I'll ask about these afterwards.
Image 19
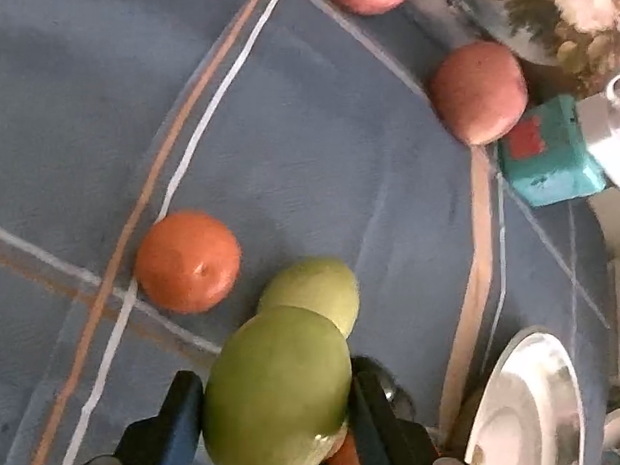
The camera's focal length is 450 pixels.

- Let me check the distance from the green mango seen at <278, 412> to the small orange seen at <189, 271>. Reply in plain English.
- From the green mango seen at <278, 412> to the small orange seen at <189, 271> it is 6.3 centimeters.
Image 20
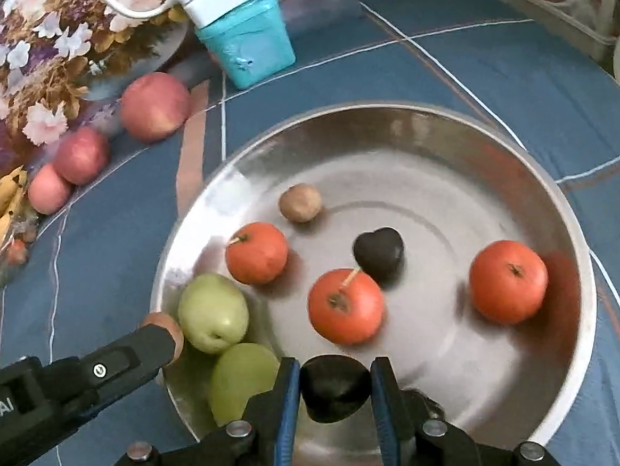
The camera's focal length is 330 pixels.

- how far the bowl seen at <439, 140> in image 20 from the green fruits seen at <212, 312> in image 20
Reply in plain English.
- As the crow flies, the bowl seen at <439, 140> in image 20 to the green fruits seen at <212, 312> in image 20 is 16.1 centimeters.
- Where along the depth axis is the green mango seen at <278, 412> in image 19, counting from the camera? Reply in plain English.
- The green mango seen at <278, 412> in image 19 appears at a camera distance of 10.0 centimeters.
